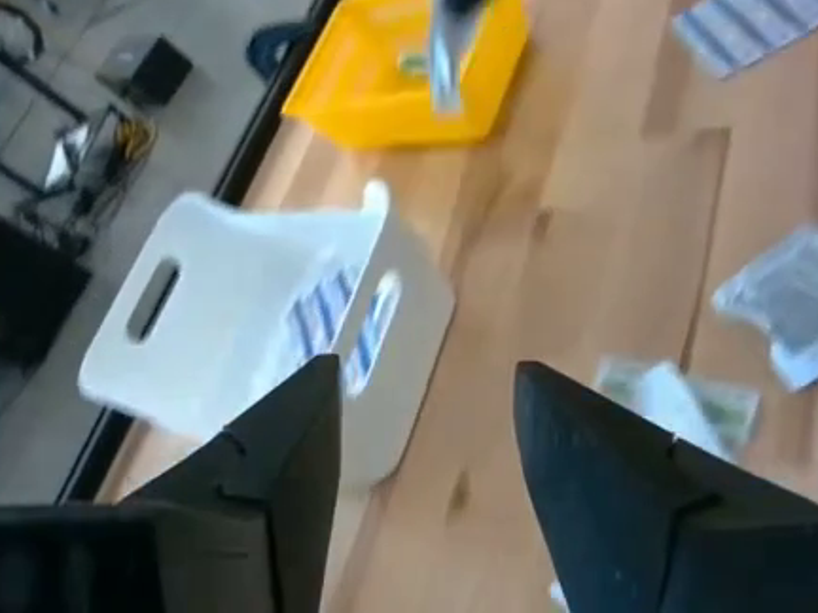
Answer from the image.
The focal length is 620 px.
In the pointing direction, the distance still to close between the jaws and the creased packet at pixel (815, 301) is 11.6 cm.
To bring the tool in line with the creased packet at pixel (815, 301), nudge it right.
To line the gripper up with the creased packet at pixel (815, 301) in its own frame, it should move 15.5 cm right and 3.1 cm down.
